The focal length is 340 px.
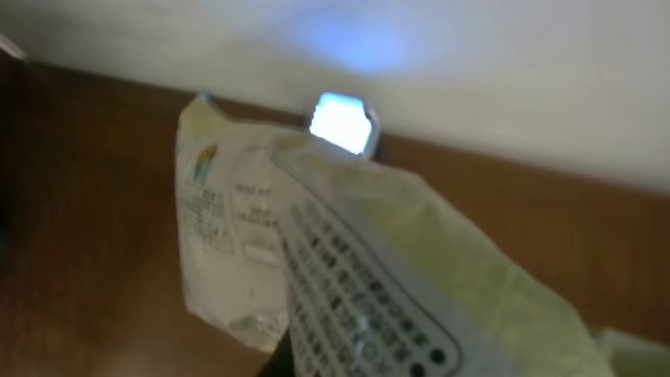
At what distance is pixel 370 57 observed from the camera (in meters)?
0.422

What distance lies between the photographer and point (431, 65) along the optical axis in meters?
0.402

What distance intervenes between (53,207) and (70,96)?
25.8cm

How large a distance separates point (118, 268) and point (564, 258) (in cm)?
60.2

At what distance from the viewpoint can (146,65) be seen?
2.032 feet

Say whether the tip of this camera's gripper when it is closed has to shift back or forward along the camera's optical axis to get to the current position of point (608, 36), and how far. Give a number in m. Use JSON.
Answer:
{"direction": "forward", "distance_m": 0.208}

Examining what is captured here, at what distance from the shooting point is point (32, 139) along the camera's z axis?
25.58 inches

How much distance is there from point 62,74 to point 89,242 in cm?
43.1

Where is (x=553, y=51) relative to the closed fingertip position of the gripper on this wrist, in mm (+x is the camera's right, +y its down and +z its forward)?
(220, -169, 239)

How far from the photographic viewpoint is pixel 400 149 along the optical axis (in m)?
0.504

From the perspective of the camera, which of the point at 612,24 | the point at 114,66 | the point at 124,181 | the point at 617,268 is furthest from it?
the point at 114,66

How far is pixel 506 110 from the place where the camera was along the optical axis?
425 mm

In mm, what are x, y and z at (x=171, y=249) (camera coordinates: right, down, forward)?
(-236, 92, 497)

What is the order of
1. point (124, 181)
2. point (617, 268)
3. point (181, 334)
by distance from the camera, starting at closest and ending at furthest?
point (617, 268)
point (181, 334)
point (124, 181)

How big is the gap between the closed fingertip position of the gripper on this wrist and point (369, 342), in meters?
0.038

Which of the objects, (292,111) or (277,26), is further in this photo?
(292,111)

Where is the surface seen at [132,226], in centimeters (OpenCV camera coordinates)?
(-31.1, 6.2, 52.6)

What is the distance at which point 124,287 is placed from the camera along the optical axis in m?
0.483

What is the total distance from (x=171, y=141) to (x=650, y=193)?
0.701 meters

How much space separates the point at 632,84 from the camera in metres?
0.336

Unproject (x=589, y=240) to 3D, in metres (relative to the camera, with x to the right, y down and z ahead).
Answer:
(0.312, 0.064, 0.407)

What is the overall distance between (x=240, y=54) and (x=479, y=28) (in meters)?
0.330

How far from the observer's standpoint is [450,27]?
34.9 cm

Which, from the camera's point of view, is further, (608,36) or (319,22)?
(319,22)

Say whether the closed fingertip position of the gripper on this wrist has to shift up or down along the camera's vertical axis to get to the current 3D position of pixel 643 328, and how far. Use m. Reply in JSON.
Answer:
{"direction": "down", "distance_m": 0.116}

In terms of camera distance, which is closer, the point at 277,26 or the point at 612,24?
the point at 612,24

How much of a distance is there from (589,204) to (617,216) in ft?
0.100
